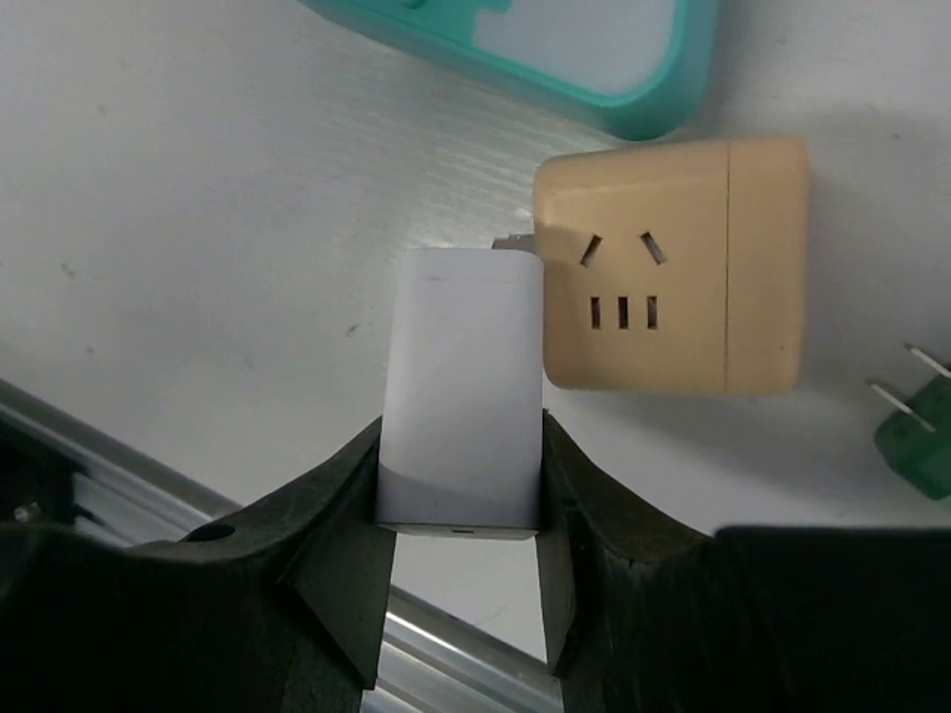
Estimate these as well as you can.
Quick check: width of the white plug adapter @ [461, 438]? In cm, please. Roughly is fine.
About 3 centimetres, judging by the image.
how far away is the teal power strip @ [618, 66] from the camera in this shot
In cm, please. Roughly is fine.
Roughly 13 centimetres from the viewpoint.
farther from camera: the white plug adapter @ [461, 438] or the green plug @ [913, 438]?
The green plug, it's more distant.
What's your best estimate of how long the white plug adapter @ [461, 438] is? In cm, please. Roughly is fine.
About 6 centimetres.
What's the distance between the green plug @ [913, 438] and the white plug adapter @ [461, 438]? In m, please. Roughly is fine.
The distance is about 0.12 metres.
